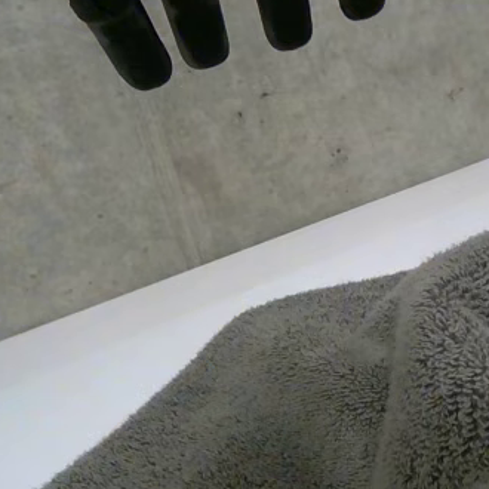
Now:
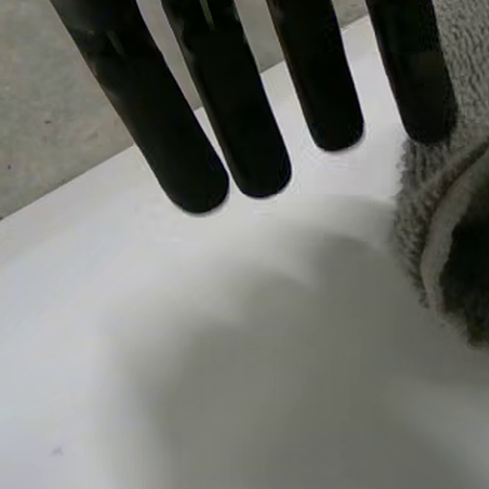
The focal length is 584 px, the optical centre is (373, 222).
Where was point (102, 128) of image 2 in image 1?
[78, 286]
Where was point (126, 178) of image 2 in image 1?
[70, 345]
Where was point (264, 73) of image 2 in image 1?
[227, 257]
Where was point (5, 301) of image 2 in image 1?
out of view
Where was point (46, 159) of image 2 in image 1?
[23, 306]
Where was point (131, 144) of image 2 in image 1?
[98, 302]
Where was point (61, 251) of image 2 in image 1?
out of view
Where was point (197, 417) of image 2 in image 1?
out of view
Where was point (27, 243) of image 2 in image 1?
out of view
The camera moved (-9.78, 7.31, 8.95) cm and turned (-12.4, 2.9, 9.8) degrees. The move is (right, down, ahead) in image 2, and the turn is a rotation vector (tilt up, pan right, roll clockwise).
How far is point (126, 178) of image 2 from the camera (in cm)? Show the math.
In image 1: (70, 345)
Lens distortion: small
Without the rotation = (70, 345) rotated by (12.4, -2.9, -9.8) degrees = (57, 271)
Shift in y = 271 - 178 = 93 px
Pixels from centre = 271 - 222 = 49 px
Depth = (focal length · move down - pixels from centre · move ahead) / shift = (584 · 7.31 - 49 · 8.95) / 93 = (4269.04 - 438.55) / 93 = 3830.49 / 93 = 41.2 cm
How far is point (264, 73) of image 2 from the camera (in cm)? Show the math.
In image 1: (227, 257)
Lens distortion: small
Without the rotation = (227, 257) rotated by (12.4, -2.9, -9.8) degrees = (192, 158)
Shift in y = 158 - 73 = 85 px
Pixels from centre = 158 - 222 = -64 px
Depth = (focal length · move down - pixels from centre · move ahead) / shift = (584 · 7.31 - (-64) · 8.95) / 85 = (4269.04 - (-572.8)) / 85 = 4841.84 / 85 = 57.0 cm
